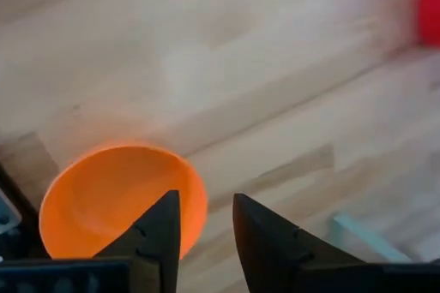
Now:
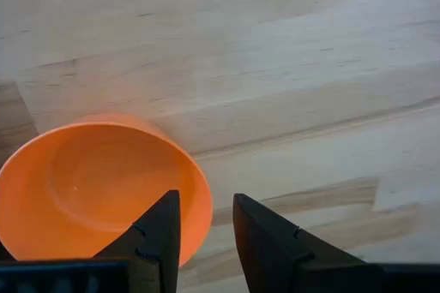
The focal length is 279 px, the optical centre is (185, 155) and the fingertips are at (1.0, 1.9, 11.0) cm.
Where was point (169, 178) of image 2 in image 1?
[168, 179]
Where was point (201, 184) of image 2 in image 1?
[196, 180]
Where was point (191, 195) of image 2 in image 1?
[189, 191]
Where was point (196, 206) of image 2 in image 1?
[194, 200]
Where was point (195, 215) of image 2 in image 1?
[194, 208]
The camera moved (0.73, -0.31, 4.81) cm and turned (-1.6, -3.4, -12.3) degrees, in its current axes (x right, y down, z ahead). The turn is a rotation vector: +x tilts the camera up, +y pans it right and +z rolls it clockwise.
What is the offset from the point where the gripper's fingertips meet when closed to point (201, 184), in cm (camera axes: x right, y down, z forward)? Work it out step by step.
Same point in image 1: (196, 180)
Lens distortion: small
Corrected for the turn = (196, 180) rotated by (1.6, 3.4, 12.3) degrees = (208, 176)
Shift in y = 176 - 184 = -8 px, too small to triangulate
Depth by eye ≈ 16.8 cm
Right of the camera = (x - centre x) · depth / focal length = (201 - 185) · 16.8 / 279 = 1.0 cm
Down from the camera = (y - centre y) · depth / focal length = (184 - 155) · 16.8 / 279 = 1.7 cm
Offset = (right, down, depth) - fingertips = (1.0, 1.7, 16.8) - (1.0, 1.9, 11.0) = (0.0, -0.2, 5.8) cm
Would closing now pinch that exact spot? no
